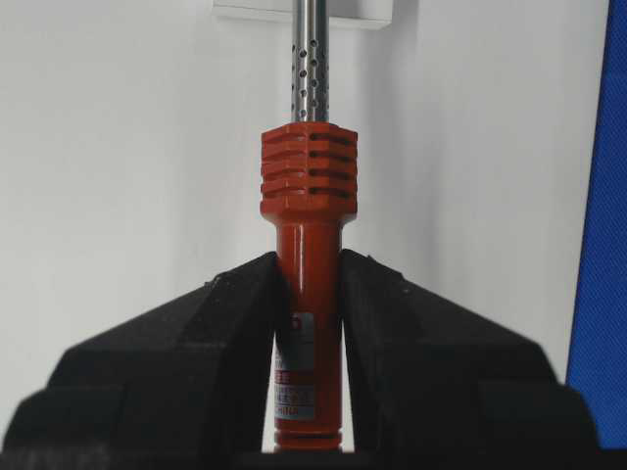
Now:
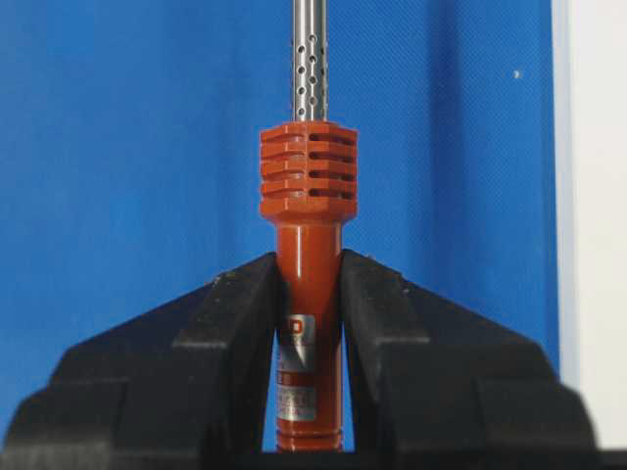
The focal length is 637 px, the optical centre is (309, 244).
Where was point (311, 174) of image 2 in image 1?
moved
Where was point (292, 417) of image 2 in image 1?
moved
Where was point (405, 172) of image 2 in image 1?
out of view
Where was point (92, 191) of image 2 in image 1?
out of view
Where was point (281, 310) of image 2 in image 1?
moved
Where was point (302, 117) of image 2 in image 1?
moved
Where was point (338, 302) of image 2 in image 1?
moved
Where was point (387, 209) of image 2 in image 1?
out of view
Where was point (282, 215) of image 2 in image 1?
moved
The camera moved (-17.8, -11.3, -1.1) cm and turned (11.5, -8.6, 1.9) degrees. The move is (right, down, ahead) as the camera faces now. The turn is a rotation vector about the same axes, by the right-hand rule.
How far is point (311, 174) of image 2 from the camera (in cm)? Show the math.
In image 1: it moved, so can't triangulate
Estimated depth ≈ 15.3 cm
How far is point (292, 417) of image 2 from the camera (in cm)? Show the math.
In image 1: it moved, so can't triangulate
Estimated depth ≈ 14.8 cm
